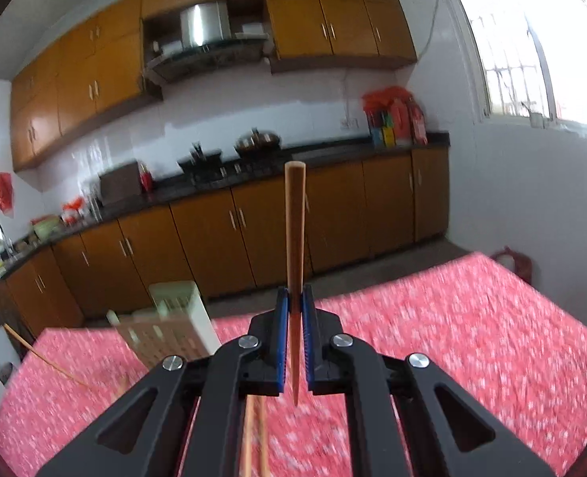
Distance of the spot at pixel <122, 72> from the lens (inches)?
about 41.2 in
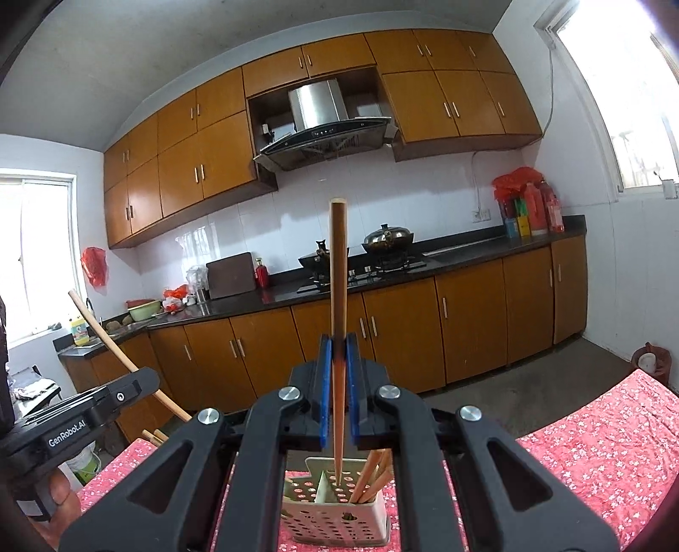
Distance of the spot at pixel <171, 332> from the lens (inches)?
about 56.7 in
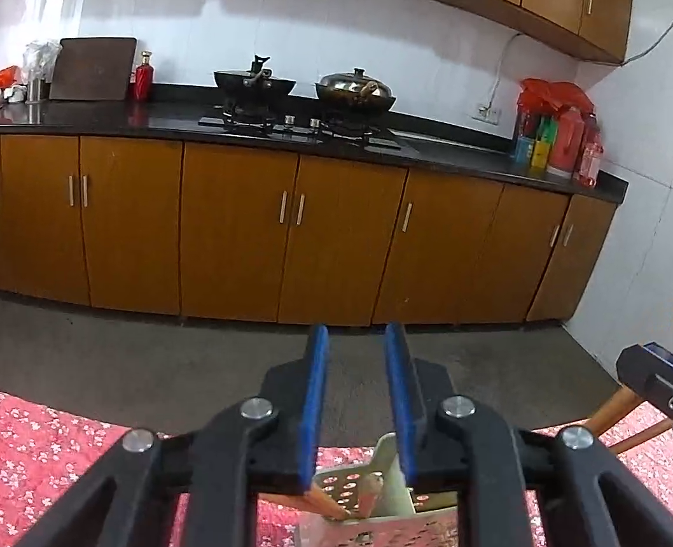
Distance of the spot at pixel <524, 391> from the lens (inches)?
about 56.5 in
